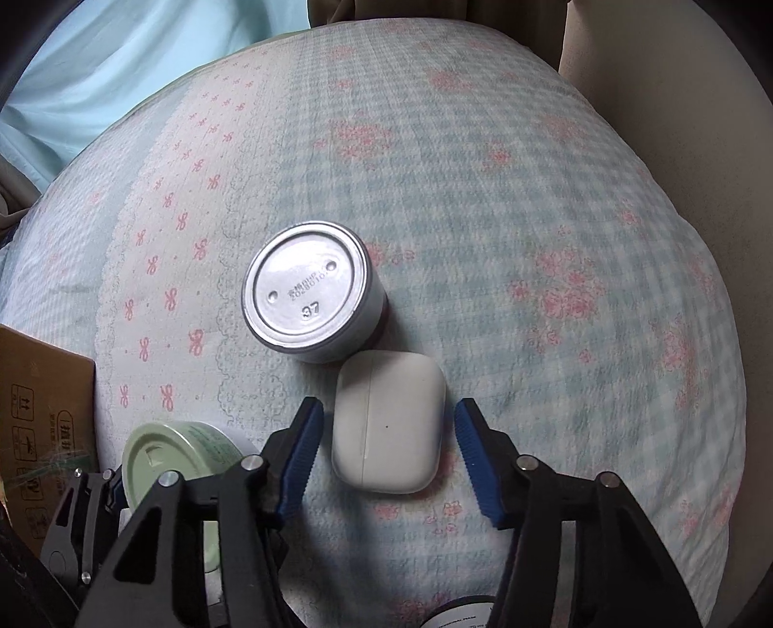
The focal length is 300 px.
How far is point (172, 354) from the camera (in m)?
0.14
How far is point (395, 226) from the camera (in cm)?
14.5
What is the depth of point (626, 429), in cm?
10.4
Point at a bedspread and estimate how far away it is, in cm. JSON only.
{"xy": [531, 241], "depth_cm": 13.6}
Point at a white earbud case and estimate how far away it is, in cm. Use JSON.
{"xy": [389, 427], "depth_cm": 10.7}
